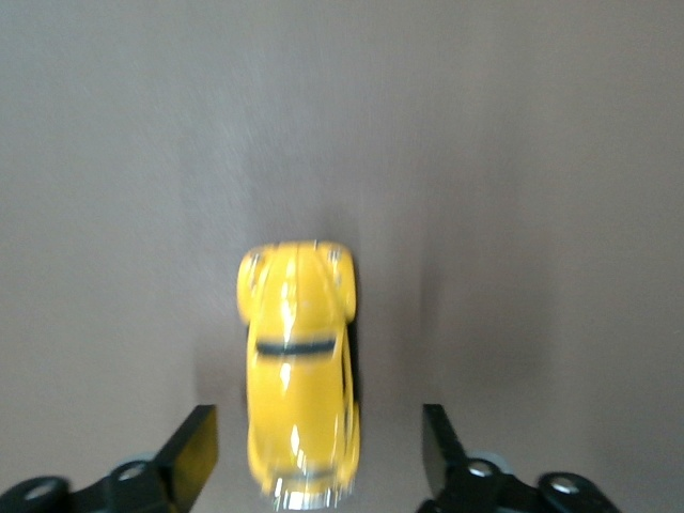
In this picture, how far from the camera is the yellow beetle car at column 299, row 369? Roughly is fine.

About 0.14 meters.

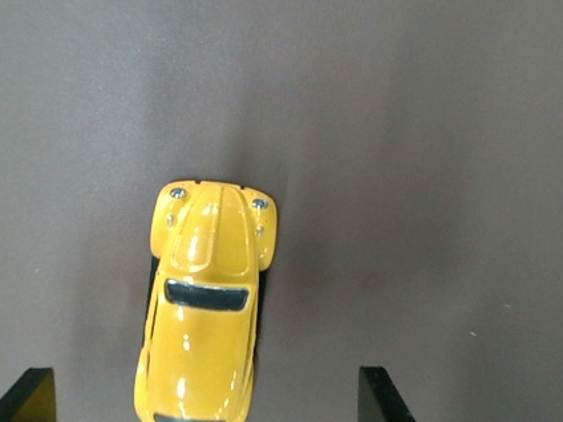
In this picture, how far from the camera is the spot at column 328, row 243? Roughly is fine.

About 0.21 meters.

